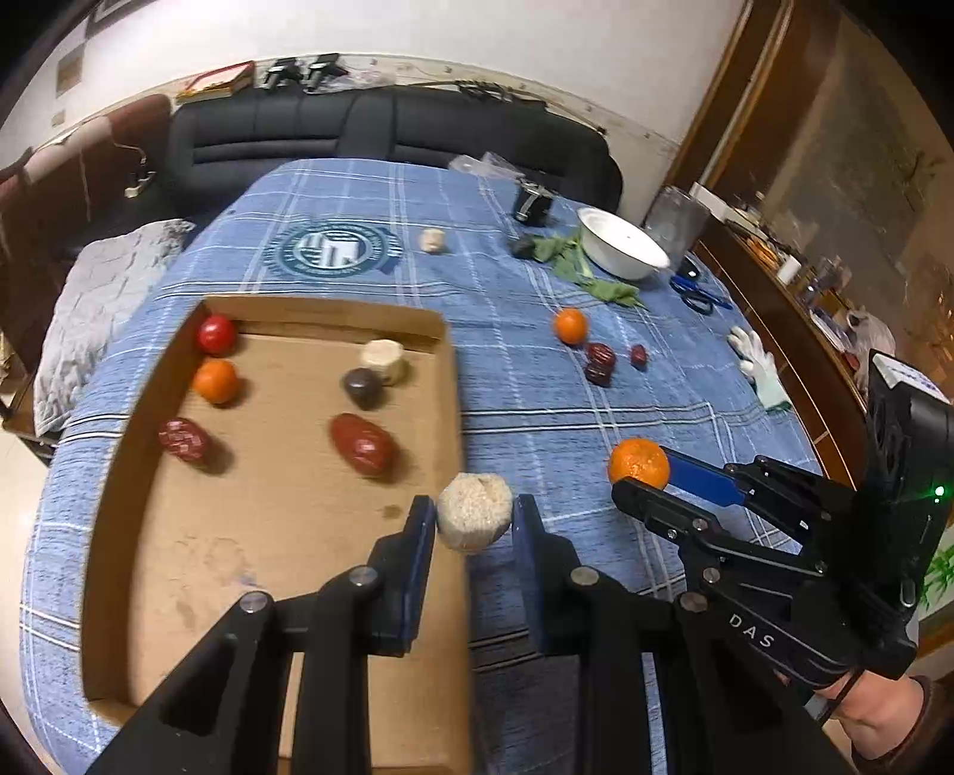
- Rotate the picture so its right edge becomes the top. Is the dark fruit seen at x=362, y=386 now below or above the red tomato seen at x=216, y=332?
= above
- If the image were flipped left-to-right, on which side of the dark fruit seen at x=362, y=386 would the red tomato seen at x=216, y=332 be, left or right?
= right
